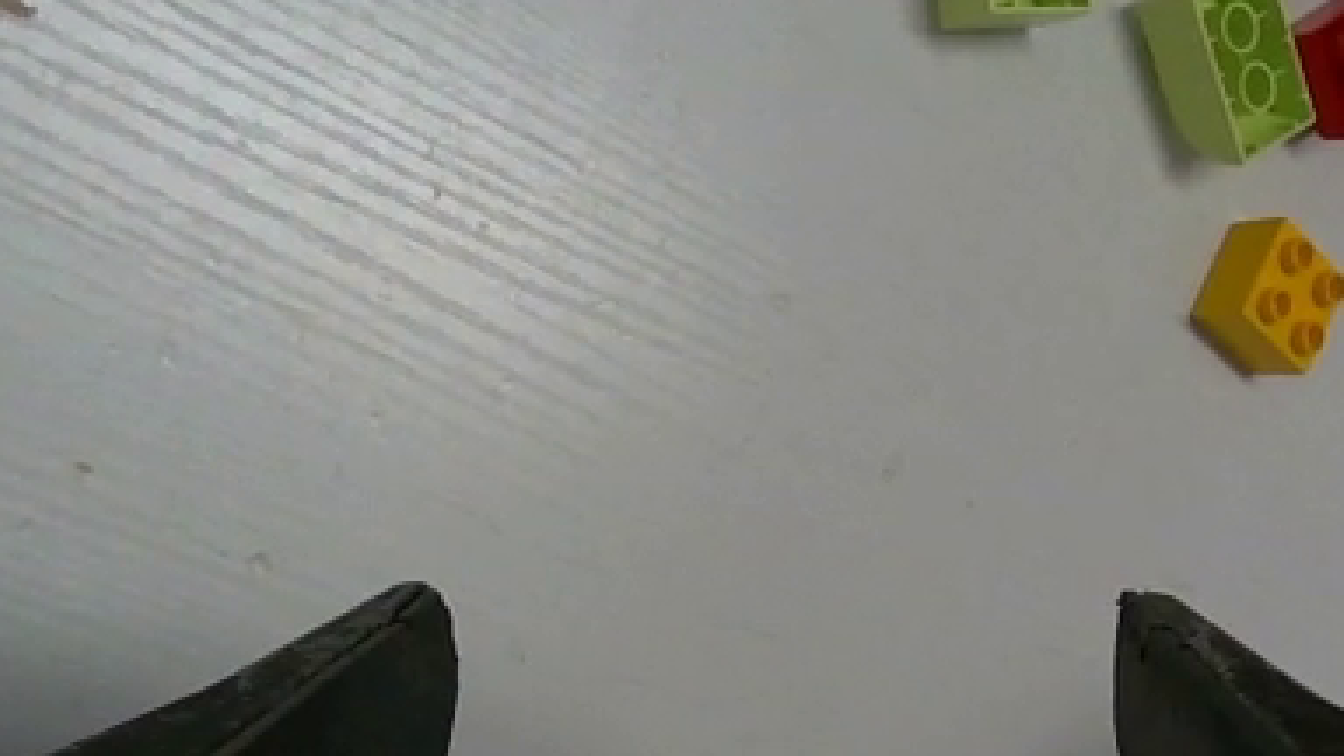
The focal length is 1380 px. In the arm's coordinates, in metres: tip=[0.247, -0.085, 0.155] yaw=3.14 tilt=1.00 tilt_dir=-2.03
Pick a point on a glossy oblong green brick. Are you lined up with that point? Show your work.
Glossy oblong green brick: pixel (1223, 50)
Going straight down, the gripper lands at: (390, 534)
Error right in the picture: about 0.205 m
Error up in the picture: about 0.117 m
Picture right, in the arm's axes = (cos(yaw), sin(yaw)) = (cos(3.14), sin(3.14)) = (-1.000, 0.002)
Picture up, in the arm's axes = (-sin(yaw), cos(yaw)) = (-0.002, -1.000)
Move = error right * picture right + error up * picture up = 0.205 * (-1.000, 0.002) + 0.117 * (-0.002, -1.000) = (-0.205, -0.117) m
Target = tip + move = (0.247, -0.085) + (-0.205, -0.117) = (0.042, -0.202) m
Distance to move = sqrt((-0.205)^2 + (-0.117)^2) = 0.236 m
Lined up (within 0.02 m)? 0.236 >= 0.02, so no
